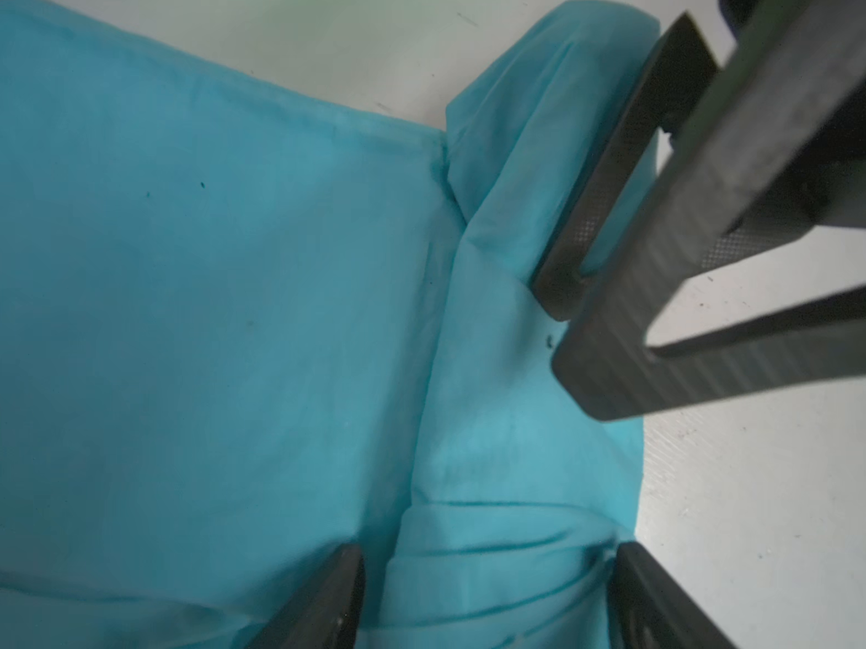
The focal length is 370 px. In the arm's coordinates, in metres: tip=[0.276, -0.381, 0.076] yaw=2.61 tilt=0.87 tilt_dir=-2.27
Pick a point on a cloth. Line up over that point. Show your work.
Cloth: pixel (231, 331)
Spot straight below the gripper: (445, 533)
Error right in the picture ≈ -0.074 m
Error up in the picture ≈ 0.059 m
Picture right, in the arm's axes = (cos(yaw), sin(yaw)) = (cos(2.61), sin(2.61)) = (-0.862, 0.507)
Picture up, in the arm's axes = (-sin(yaw), cos(yaw)) = (-0.507, -0.862)
Move = error right · picture right + error up · picture up = -0.074 · (-0.862, 0.507) + 0.059 · (-0.507, -0.862) = (0.034, -0.088) m
Goal = tip + move = (0.276, -0.381) + (0.034, -0.088) = (0.310, -0.469) m
Distance to move = √(0.034² + (-0.088)²) = 0.094 m
Lined up before moving (within 0.02 m)? 0.094 ≥ 0.02, so no
